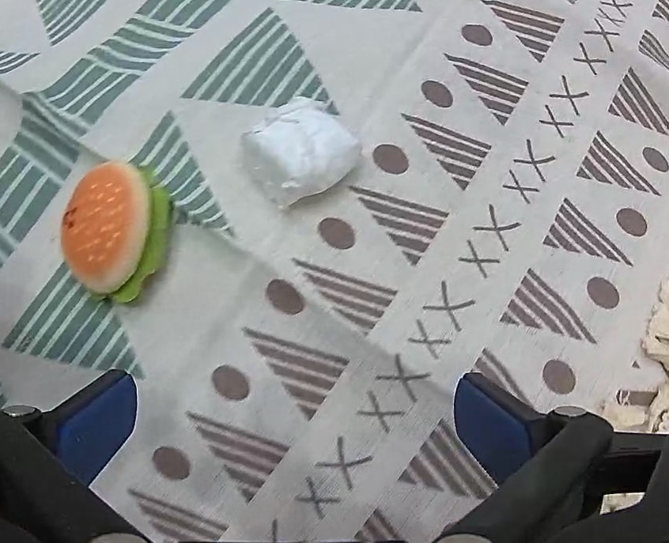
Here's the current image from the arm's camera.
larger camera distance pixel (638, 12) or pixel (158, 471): pixel (638, 12)
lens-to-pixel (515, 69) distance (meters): 0.305
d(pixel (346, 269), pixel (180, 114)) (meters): 0.118
